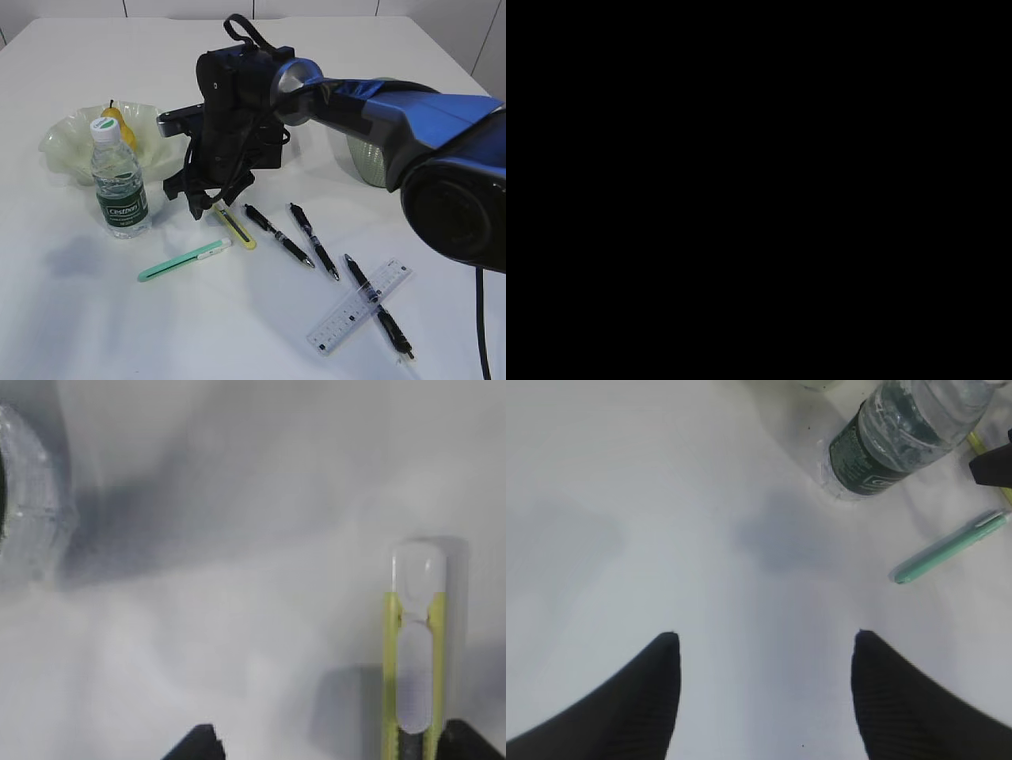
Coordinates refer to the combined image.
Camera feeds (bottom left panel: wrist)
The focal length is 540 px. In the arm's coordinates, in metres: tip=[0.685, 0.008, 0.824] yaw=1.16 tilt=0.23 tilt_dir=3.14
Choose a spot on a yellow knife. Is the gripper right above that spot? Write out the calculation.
Yellow knife: at (415, 711)
Going straight down, the gripper lands at: (332, 692)
Error right in the picture ≈ 0.022 m
Error up in the picture ≈ 0.000 m
Picture right, in the arm's axes = (cos(yaw), sin(yaw)) = (cos(1.16), sin(1.16)) = (0.399, 0.917)
Picture up, in the arm's axes = (-sin(yaw), cos(yaw)) = (-0.917, 0.399)
Move = error right × picture right + error up × picture up = 0.022 × (0.399, 0.917) + 0.000 × (-0.917, 0.399) = (0.009, 0.020) m
New position = tip + move = (0.685, 0.008) + (0.009, 0.020) = (0.694, 0.028) m
Length of the move = √(0.009² + 0.020²) = 0.022 m
Lined up (within 0.02 m)? 0.022 ≥ 0.02, so no
